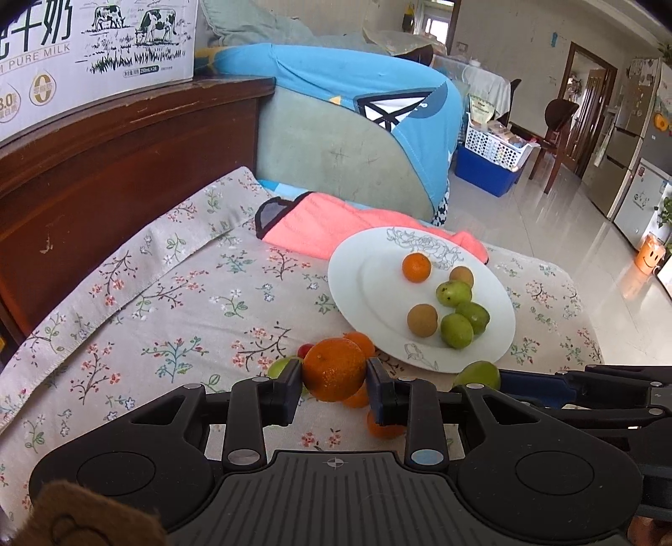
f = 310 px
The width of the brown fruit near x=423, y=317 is 2.7 centimetres.
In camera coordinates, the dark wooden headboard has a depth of 21.0 centimetres.
